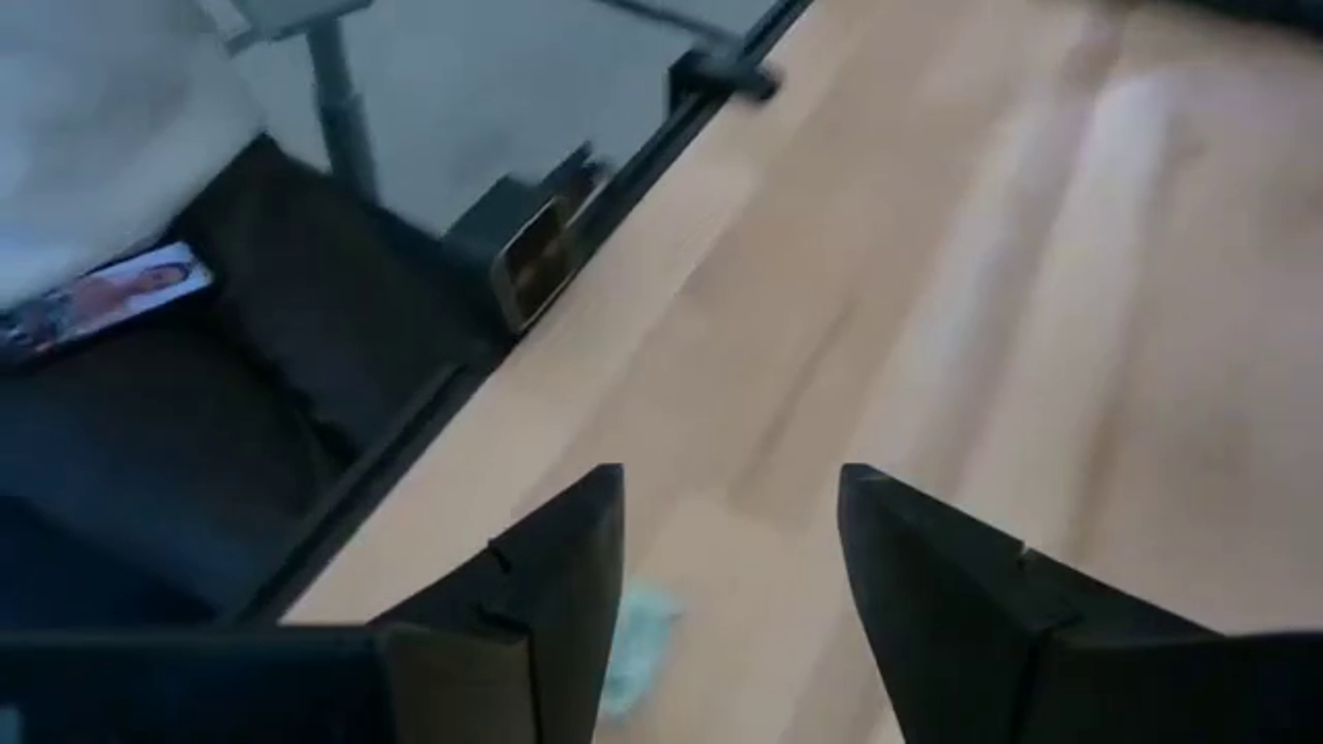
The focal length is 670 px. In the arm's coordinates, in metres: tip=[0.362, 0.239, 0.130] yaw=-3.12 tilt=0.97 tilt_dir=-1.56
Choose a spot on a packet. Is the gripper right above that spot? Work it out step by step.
Packet: pixel (643, 629)
Where the gripper would land: (694, 665)
Offset right in the image ≈ -0.017 m
Offset up in the image ≈ 0.010 m
Image right, in the arm's axes = (cos(yaw), sin(yaw)) = (cos(-3.12), sin(-3.12)) = (-1.000, -0.022)
Image up, in the arm's axes = (-sin(yaw), cos(yaw)) = (0.022, -1.000)
Move = offset right × image right + offset up × image up = -0.017 × (-1.000, -0.022) + 0.010 × (0.022, -1.000) = (0.017, -0.010) m
New position = tip + move = (0.362, 0.239) + (0.017, -0.010) = (0.379, 0.229) m
Length of the move = √(0.017² + (-0.010)²) = 0.01972 m
Lined up (within 0.02 m)? 0.01972 < 0.02, so yes
